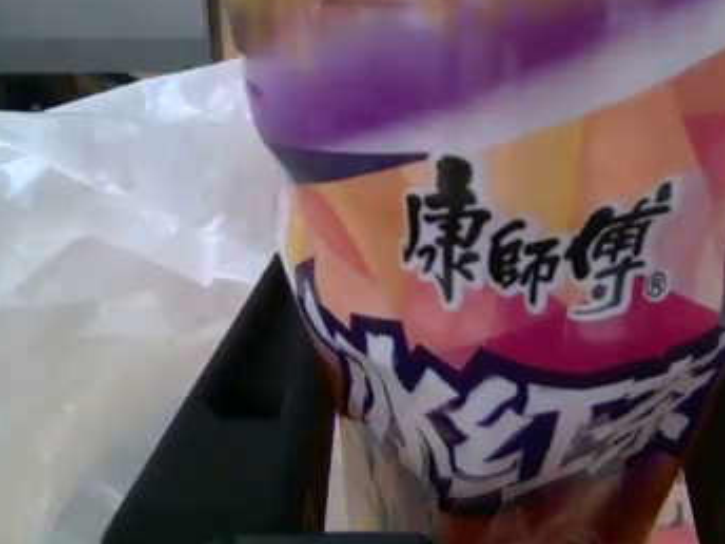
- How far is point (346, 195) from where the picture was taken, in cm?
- The depth is 6.6 cm.
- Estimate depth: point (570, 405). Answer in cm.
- Depth: 7.2 cm.
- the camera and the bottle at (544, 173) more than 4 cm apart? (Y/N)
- Y
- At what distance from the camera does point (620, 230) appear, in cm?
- I'd say 6.1 cm.
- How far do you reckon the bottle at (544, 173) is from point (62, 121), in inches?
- roughly 3.4 in
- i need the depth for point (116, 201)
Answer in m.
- Its depth is about 0.121 m.
